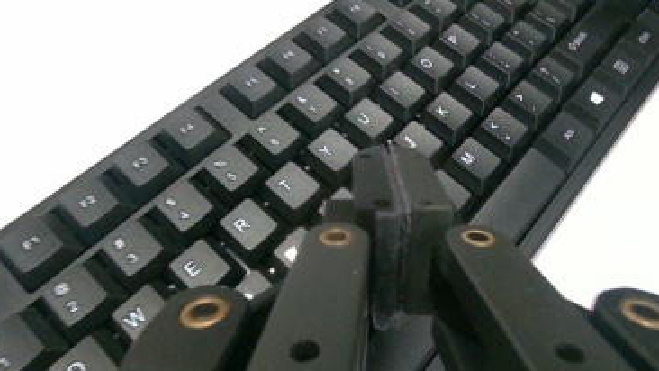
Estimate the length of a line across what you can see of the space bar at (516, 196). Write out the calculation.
Actual size ≈ 1.6 cm
Endpoints: (501, 184), (539, 215)
Size in pixels = √((539 - 501)² + (215 - 184)²) = 49 px
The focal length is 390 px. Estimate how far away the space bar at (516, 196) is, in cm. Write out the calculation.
Distance = focal length · actual size / size in pixels = 390 · 1.6 / 49 = 12.7 cm
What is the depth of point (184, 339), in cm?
5.6
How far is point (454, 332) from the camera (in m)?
0.075
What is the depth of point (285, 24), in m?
0.188
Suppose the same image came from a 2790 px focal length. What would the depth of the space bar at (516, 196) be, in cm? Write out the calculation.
Distance = focal length · actual size / size in pixels = 2790 · 1.6 / 49 = 91.1 cm
